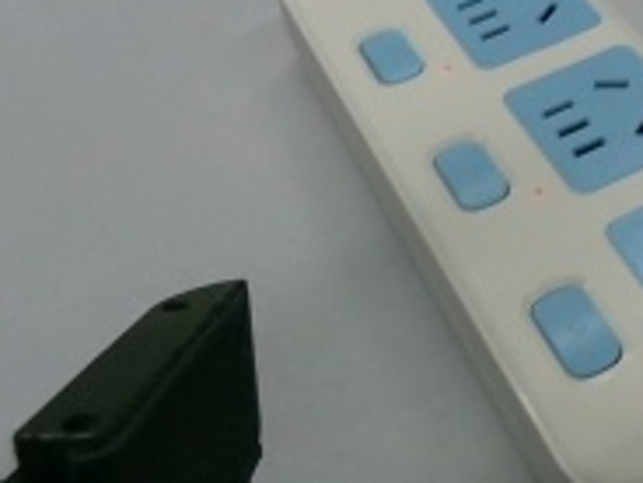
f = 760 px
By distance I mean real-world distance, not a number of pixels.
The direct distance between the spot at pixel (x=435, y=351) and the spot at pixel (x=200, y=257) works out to 65 mm.
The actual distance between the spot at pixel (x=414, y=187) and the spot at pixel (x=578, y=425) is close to 61 mm.
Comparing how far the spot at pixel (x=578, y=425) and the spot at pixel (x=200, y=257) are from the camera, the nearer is the spot at pixel (x=578, y=425).
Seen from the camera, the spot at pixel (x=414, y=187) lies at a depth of 160 mm.
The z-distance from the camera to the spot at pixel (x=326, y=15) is 197 mm.
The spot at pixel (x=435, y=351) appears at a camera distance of 169 mm.
